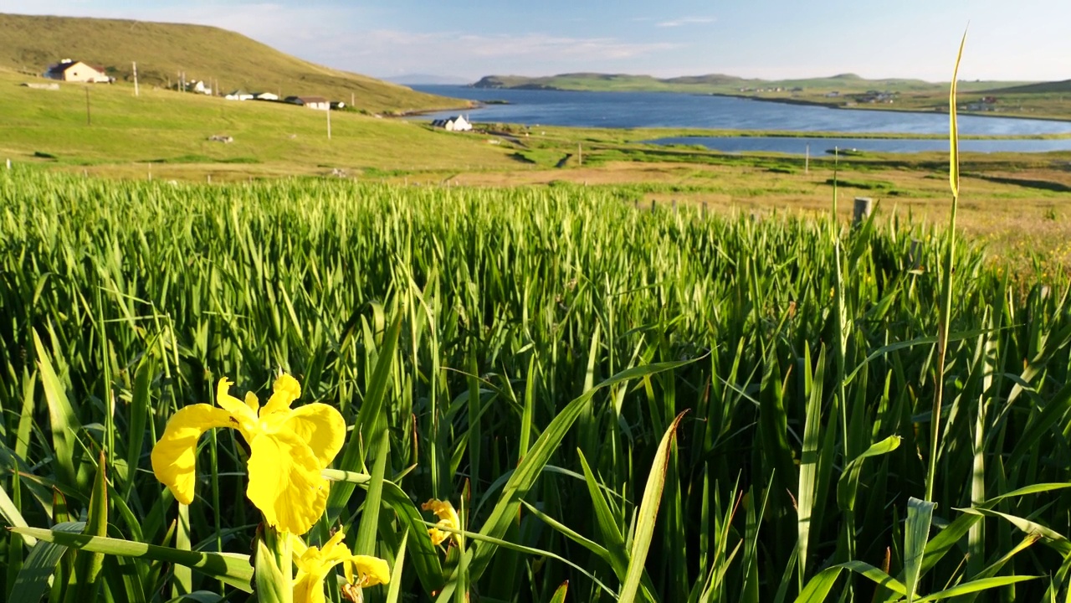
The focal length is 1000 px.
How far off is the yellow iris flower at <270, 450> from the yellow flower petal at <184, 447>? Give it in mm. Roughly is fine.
I'd say 41 millimetres.

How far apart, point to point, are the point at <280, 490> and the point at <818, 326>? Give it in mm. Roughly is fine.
Estimated: 285 millimetres.

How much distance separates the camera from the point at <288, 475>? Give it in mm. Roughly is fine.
About 481 millimetres.

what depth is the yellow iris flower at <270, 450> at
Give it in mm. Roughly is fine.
482 millimetres or so.

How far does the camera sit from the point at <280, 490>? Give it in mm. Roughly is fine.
That's 481 millimetres.

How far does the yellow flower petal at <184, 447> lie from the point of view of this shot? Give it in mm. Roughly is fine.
481 millimetres from the camera.

